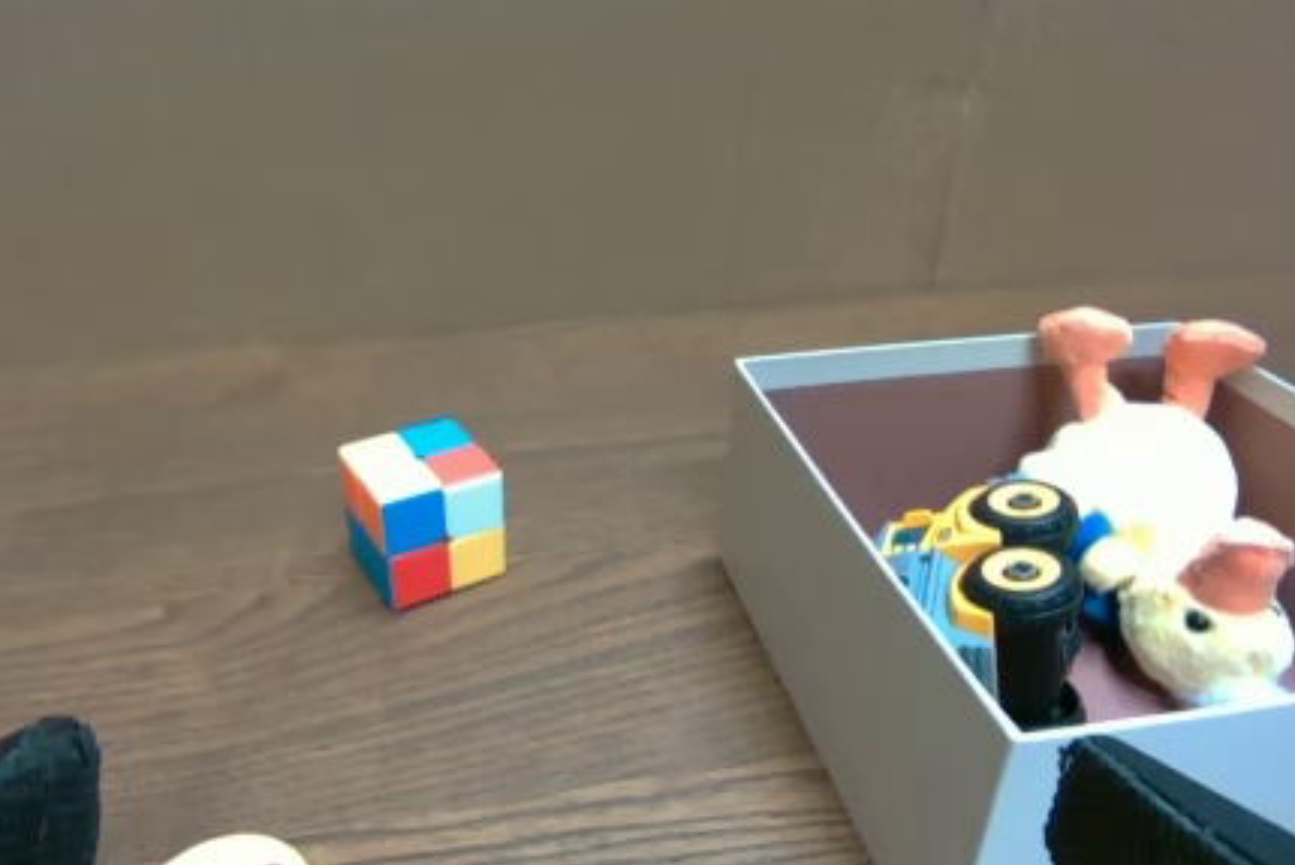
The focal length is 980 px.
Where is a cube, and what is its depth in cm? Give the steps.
Position in the image: (420, 474)
Edges: (404, 430), (450, 593)
Size in the image = sqrt((450 - 404)**2 + (593 - 430)**2) = 169 px
Physical size ~ 6.7 cm
Depth = focal length * physical size / size in the image = 980 * 6.7 / 169 = 38.9 cm
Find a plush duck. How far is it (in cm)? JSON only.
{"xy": [1185, 559], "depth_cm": 33.3}
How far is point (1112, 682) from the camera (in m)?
0.345
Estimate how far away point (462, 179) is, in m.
0.574
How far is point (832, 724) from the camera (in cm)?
30.3
